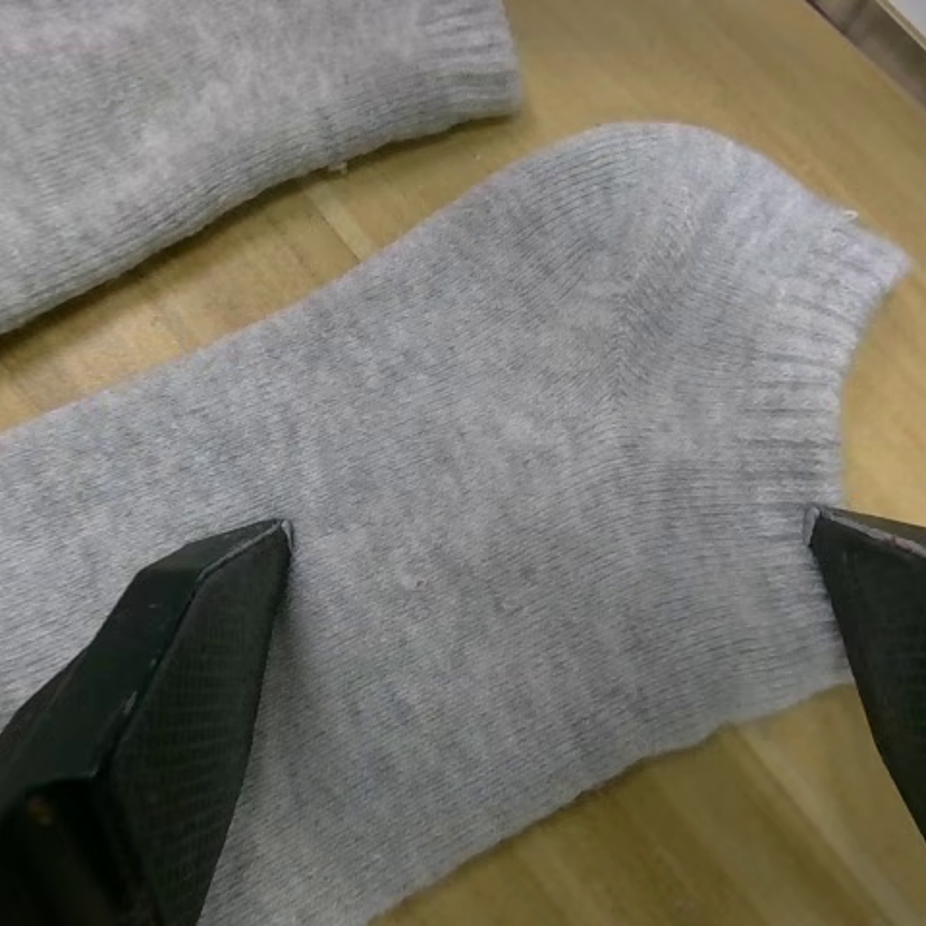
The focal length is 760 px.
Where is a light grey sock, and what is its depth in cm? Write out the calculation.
Pixel: (541, 438)
Opposite edges: (259, 325), (514, 829)
Span in the image = √((514 - 259)² + (829 - 325)²) = 565 px
True span ≈ 7.7 cm
Distance from the camera = focal length · true span / span in the image = 760 · 7.7 / 565 = 10.4 cm
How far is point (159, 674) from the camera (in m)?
0.064
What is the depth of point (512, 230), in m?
0.112
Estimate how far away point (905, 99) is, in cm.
14.1
